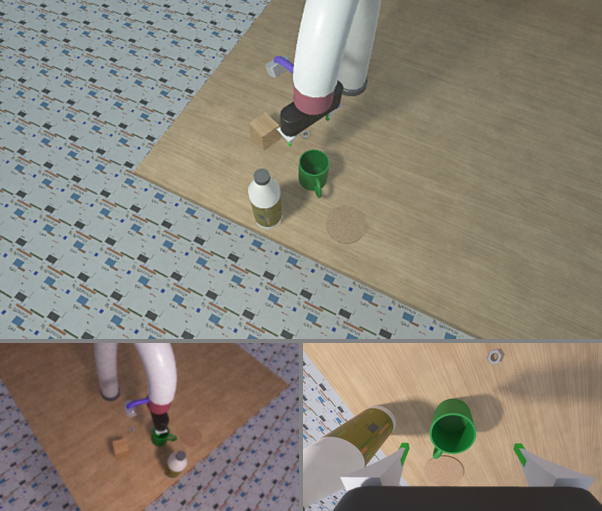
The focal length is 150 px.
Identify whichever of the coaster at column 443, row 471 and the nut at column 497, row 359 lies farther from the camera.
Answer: The coaster is more distant.
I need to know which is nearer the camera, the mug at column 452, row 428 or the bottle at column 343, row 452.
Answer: The nearer one is the bottle.
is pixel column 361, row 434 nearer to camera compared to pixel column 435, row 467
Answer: Yes
